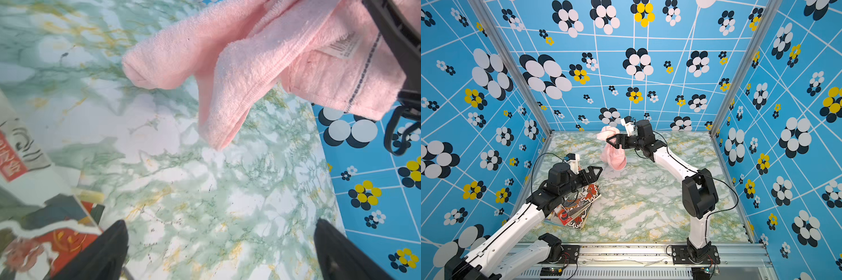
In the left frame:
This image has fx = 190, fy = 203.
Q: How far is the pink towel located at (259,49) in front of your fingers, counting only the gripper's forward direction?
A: 108 mm
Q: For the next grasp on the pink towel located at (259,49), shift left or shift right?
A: right
